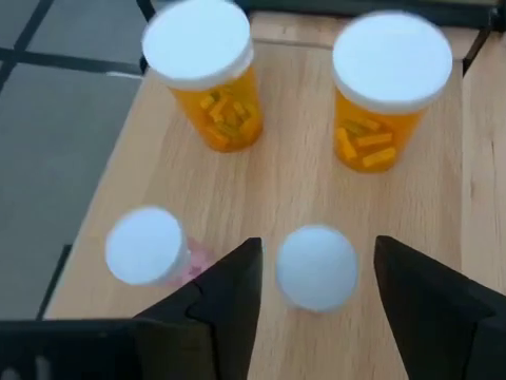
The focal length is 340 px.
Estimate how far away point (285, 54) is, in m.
0.214
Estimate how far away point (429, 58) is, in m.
0.127
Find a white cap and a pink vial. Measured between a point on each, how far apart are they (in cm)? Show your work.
White cap: pixel (392, 53), depth ~ 12.9 cm
Pink vial: pixel (155, 257), depth ~ 11.1 cm
Gap in the image plane ~ 11.1 cm
Depth gap = 12.9 - 11.1 = 1.8 cm
Straight-line distance = sqrt(gap in the image plane**2 + depth gap**2) = sqrt(11.1**2 + 1.8**2) = 11.2 cm
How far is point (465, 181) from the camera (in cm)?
33.1
